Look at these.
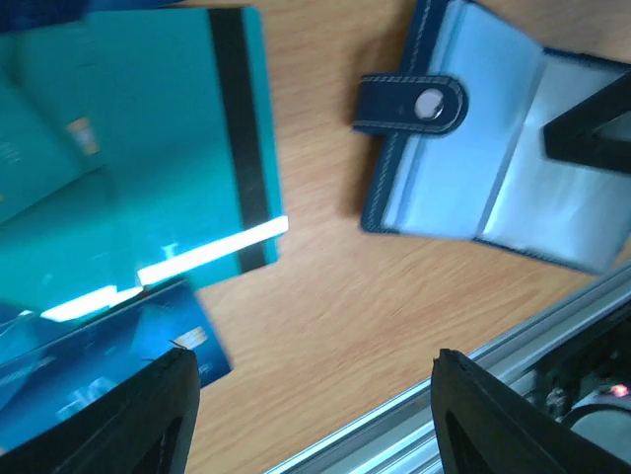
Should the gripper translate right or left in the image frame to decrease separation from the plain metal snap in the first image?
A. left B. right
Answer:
B. right
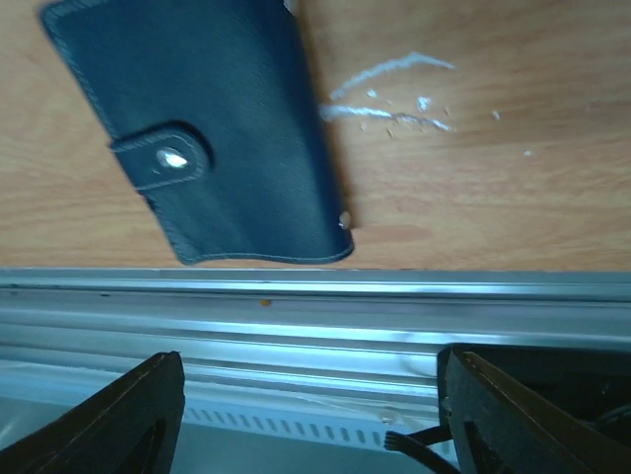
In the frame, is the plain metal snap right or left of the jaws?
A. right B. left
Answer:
B. left
